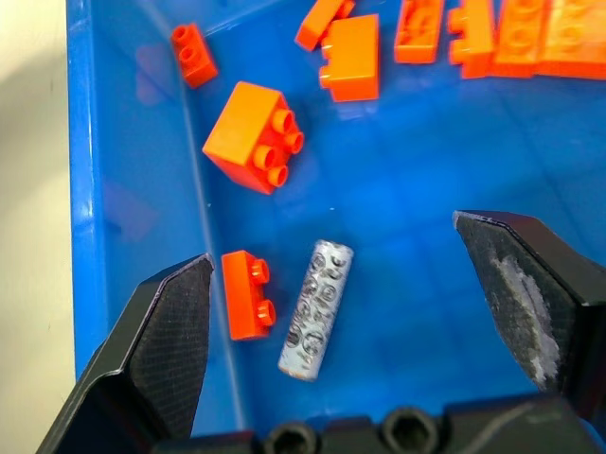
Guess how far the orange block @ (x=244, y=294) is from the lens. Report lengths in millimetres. approx. 140 millimetres
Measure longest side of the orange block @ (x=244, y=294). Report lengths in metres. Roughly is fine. approx. 0.03 metres
